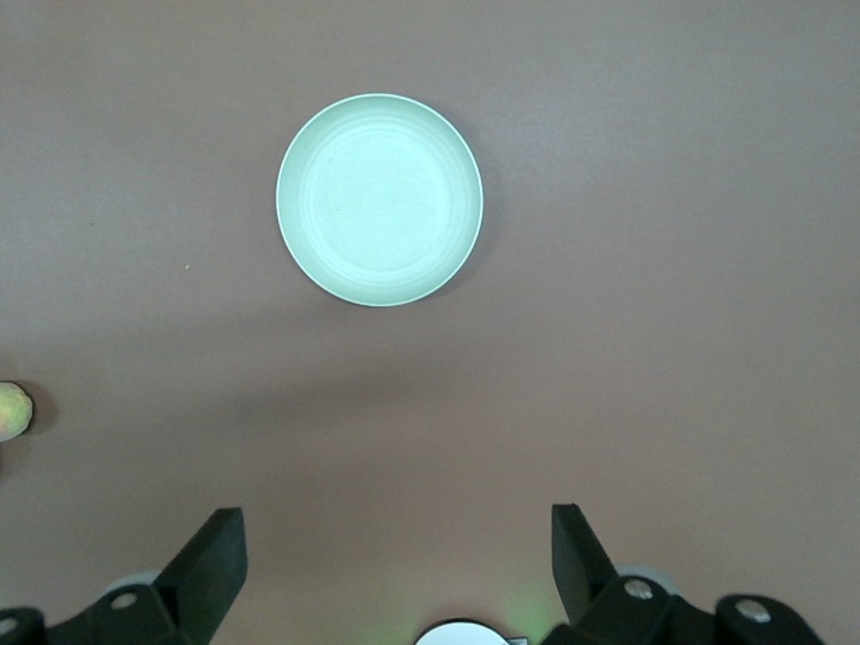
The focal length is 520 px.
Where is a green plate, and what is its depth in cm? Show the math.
Pixel: (378, 198)
Endpoints: (378, 94), (378, 307)
Size in pixels = 307 - 94 = 213 px
True size ≈ 22.7 cm
Depth = focal length · true size / size in pixels = 520 · 22.7 / 213 = 55.4 cm
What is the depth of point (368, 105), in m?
0.552
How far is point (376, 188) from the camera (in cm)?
57.7
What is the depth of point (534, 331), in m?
0.611
